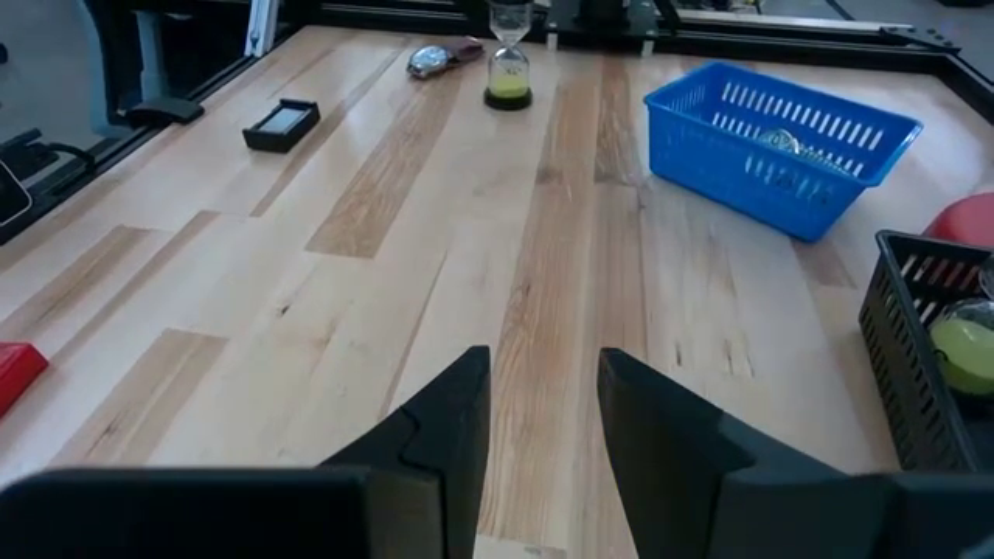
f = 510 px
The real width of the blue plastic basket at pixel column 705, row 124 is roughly 0.14 meters.
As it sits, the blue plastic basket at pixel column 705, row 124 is 0.06 meters tall.
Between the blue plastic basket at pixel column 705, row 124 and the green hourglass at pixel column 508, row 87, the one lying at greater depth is the green hourglass.
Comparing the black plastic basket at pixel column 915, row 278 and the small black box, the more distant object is the small black box.
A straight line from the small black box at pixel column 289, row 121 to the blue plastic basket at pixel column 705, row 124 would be 0.32 meters long.
